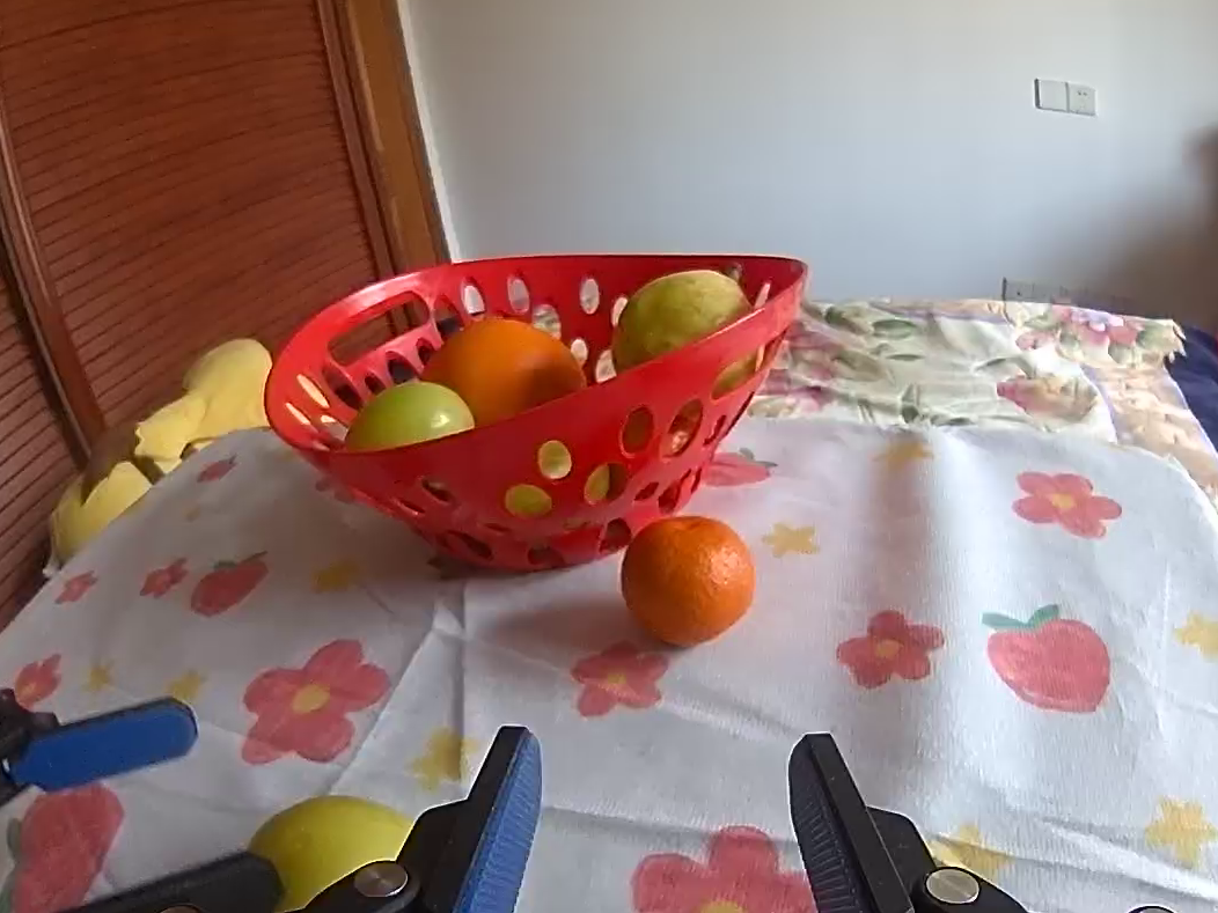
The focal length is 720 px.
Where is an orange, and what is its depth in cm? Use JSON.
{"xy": [684, 575], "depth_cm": 23.0}
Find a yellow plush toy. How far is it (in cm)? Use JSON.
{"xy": [228, 377], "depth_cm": 68.0}
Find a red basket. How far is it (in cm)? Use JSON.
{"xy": [550, 487], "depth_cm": 23.0}
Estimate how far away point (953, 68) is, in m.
1.428
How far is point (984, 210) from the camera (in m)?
1.653
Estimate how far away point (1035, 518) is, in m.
0.280
